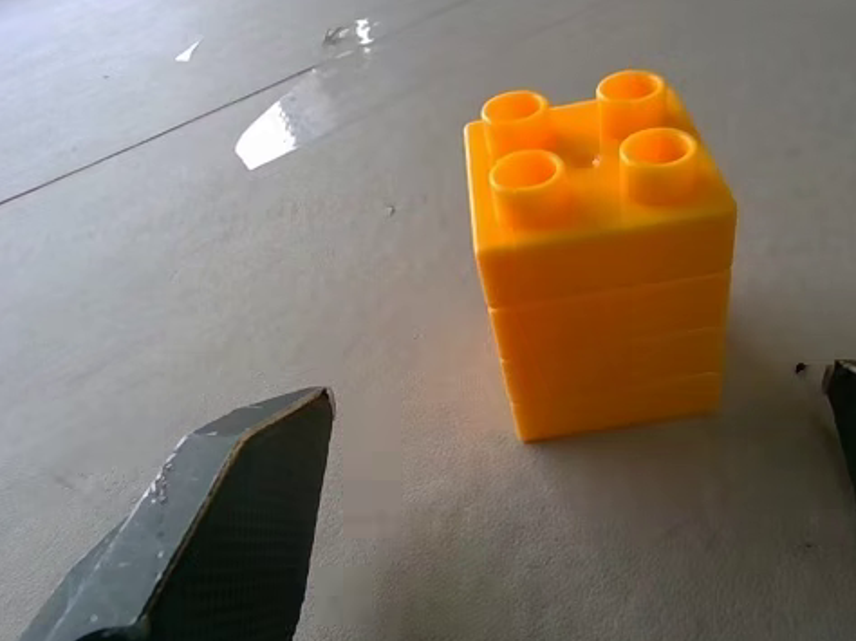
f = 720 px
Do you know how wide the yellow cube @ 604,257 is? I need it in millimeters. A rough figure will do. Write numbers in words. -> Thirty-two millimetres
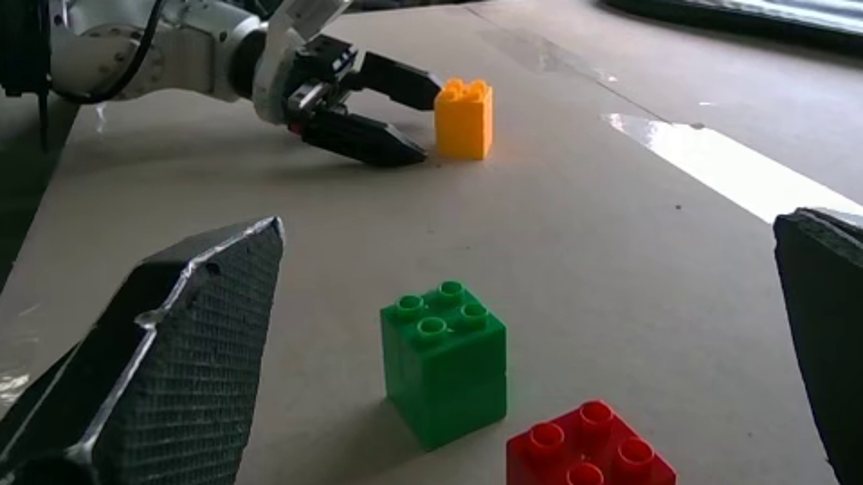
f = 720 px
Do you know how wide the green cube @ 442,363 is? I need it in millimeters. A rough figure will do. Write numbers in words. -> Forty-one millimetres
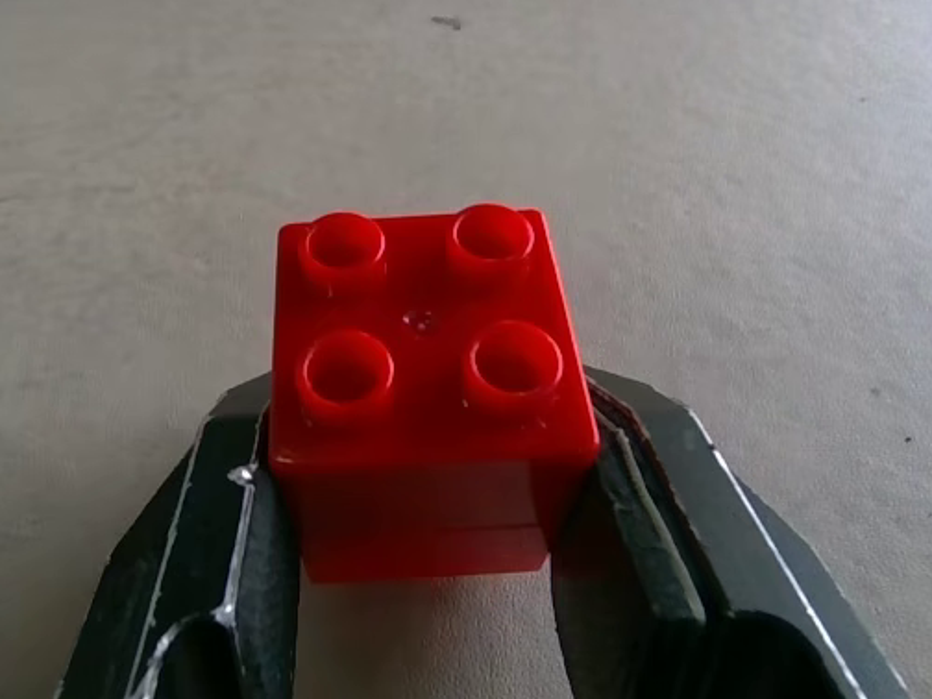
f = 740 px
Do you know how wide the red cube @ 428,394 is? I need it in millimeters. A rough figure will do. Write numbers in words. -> Thirty-one millimetres
